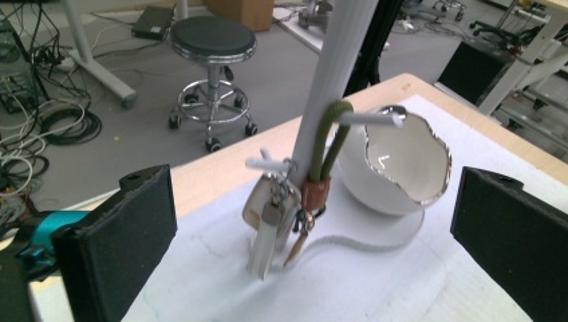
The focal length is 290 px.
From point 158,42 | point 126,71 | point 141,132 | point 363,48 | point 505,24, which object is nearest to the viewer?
point 141,132

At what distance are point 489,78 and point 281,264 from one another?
2094 mm

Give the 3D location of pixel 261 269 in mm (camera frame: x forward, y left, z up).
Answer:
(271, 21, -101)

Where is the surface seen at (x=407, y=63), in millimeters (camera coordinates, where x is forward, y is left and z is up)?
(2352, -1005, 788)

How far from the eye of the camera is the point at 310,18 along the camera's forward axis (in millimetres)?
2311

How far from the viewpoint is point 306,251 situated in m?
0.323

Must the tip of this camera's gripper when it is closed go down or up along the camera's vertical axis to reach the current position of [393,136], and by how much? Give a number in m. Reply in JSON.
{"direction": "up", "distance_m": 0.039}

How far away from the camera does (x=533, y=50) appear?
1599 mm

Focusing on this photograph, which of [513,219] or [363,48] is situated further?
[363,48]

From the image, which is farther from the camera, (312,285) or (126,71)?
(126,71)

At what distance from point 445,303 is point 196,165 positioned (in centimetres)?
34.7

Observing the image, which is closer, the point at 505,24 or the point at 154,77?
the point at 154,77

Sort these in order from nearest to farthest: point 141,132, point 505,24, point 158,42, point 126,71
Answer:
point 141,132 < point 126,71 < point 158,42 < point 505,24

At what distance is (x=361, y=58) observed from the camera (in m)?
1.428

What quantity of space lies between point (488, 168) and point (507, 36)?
137.62 inches

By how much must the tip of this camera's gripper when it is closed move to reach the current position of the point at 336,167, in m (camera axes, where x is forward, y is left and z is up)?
(0.291, -0.064, -0.001)

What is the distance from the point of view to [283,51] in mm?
2110

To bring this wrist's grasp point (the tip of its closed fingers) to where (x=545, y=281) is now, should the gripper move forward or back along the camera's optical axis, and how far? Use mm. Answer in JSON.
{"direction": "back", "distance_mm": 48}

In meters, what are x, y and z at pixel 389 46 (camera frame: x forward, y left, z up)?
(2.538, -0.919, 1.003)

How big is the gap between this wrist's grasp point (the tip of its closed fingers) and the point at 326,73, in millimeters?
76

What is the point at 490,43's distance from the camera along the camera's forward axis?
3.019m

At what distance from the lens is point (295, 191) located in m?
0.218

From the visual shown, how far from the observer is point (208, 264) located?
0.297 meters

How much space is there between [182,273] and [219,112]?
4.045 feet

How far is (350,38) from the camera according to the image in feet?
0.482

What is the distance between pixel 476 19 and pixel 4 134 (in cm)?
449.9

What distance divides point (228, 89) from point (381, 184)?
1339 mm
